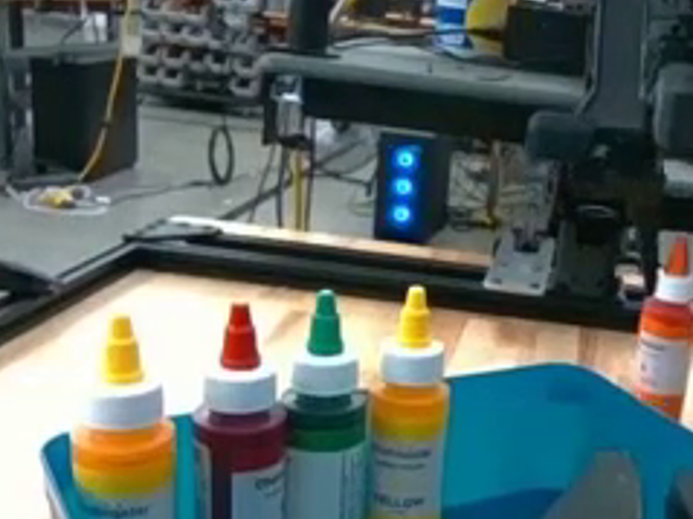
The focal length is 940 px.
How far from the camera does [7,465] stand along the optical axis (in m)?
0.543

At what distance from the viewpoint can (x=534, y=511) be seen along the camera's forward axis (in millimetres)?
464

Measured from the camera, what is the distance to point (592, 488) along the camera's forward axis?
89mm

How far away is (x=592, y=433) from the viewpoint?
1.511ft

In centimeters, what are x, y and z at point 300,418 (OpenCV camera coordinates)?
(-1.8, 6.8, 41.0)

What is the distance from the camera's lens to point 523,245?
90.0 centimetres

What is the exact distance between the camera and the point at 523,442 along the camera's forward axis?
46.4cm

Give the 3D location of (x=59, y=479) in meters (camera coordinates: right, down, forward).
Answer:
(-0.106, 0.085, 0.388)

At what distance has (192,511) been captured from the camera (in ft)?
1.412

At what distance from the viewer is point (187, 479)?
0.430 metres

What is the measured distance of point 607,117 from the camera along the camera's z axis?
68.2 cm

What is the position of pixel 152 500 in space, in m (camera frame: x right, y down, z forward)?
(-0.071, 0.092, 0.376)

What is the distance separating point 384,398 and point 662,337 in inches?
7.13
